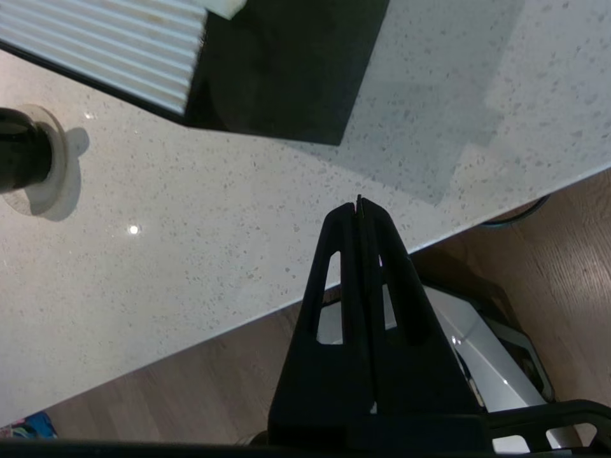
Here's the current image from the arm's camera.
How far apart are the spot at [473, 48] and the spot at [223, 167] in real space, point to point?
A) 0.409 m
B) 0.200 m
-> B) 0.200 m
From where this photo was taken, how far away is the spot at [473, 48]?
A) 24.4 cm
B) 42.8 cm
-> A) 24.4 cm
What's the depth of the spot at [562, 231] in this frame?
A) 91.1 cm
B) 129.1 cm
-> A) 91.1 cm
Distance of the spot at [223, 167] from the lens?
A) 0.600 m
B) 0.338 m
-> B) 0.338 m
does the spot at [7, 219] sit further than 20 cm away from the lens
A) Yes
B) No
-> A) Yes
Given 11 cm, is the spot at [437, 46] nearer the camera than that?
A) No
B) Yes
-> A) No
